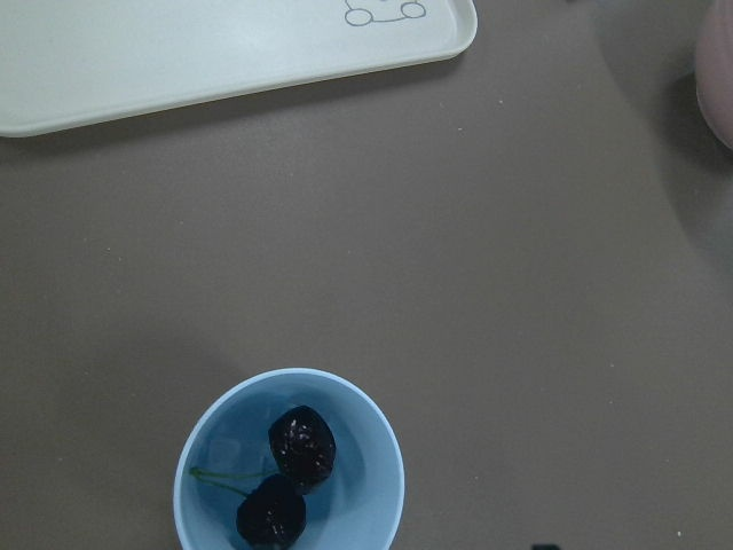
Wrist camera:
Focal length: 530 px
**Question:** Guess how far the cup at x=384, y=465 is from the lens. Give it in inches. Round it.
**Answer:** 8 inches

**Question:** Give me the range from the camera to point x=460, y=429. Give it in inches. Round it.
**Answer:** 11 inches

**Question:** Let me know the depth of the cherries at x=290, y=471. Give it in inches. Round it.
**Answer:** 9 inches

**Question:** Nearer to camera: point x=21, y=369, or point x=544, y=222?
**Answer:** point x=21, y=369

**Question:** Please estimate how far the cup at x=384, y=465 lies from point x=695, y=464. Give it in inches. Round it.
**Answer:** 10 inches

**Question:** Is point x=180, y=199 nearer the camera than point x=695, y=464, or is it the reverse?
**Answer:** point x=180, y=199

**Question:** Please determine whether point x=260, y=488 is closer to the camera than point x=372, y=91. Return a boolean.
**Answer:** true

